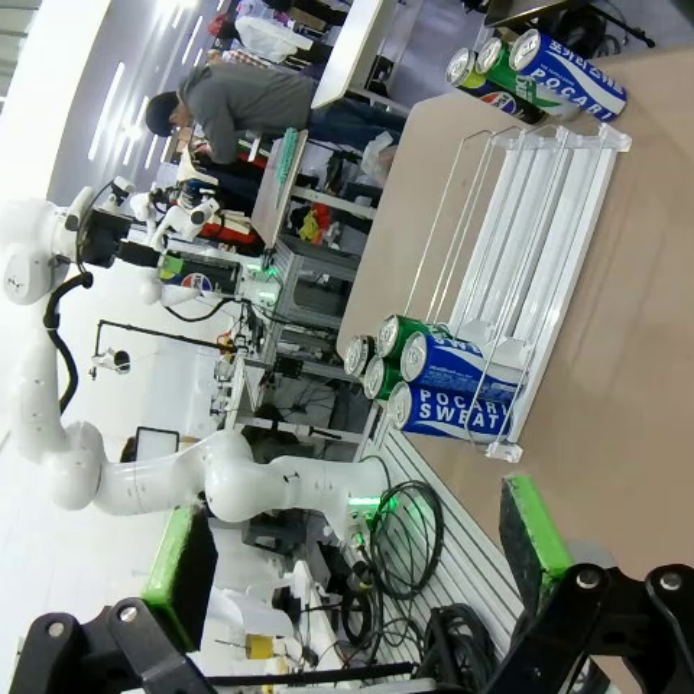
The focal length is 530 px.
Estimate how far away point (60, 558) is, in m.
2.511
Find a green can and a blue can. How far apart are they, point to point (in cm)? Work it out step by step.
Green can: pixel (383, 375), depth ≈ 59.7 cm
Blue can: pixel (541, 58), depth ≈ 45.2 cm
Difference across the image ≈ 35.6 cm
Depth difference = 59.7 - 45.2 = 14.5 cm
Straight-line distance = √(difference across the image² + depth difference²) = √(35.6² + 14.5²) = 38.4 cm
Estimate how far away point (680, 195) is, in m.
0.425
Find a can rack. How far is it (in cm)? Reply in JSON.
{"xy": [551, 172], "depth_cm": 59.8}
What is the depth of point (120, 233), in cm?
74.2
